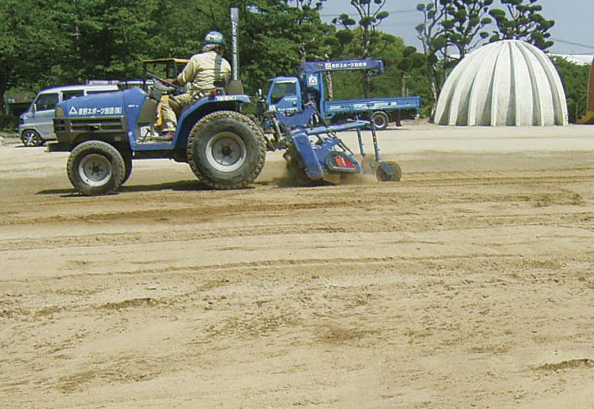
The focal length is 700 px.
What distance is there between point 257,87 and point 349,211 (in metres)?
28.9

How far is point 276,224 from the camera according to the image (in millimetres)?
7328

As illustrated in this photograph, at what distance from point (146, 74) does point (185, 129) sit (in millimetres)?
950

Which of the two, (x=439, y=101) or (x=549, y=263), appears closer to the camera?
(x=549, y=263)

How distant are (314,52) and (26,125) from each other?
23348mm

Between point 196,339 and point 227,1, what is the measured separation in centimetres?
3528

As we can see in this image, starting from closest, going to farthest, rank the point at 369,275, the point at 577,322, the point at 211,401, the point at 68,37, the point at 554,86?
1. the point at 211,401
2. the point at 577,322
3. the point at 369,275
4. the point at 68,37
5. the point at 554,86

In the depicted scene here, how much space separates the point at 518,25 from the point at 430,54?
10.6 m

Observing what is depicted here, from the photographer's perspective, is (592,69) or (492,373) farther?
(592,69)

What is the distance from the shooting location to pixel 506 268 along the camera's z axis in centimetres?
558

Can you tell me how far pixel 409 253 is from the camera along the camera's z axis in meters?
6.01

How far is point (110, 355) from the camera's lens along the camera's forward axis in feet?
13.4

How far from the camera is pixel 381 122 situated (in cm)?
3195

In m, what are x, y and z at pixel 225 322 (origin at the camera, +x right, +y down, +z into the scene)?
(-0.46, 0.76, 4.54)

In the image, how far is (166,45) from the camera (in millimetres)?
33969

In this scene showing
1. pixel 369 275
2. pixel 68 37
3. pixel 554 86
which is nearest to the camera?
pixel 369 275

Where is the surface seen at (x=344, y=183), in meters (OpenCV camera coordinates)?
(0.69, -0.31, 10.25)

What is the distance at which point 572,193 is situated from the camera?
29.3 ft

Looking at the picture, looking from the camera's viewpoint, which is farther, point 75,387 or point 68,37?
point 68,37

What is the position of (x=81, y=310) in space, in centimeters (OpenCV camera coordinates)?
(-148, 72, 480)

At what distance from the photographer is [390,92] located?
194 ft

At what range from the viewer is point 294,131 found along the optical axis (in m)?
9.79

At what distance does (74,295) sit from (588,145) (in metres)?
16.3
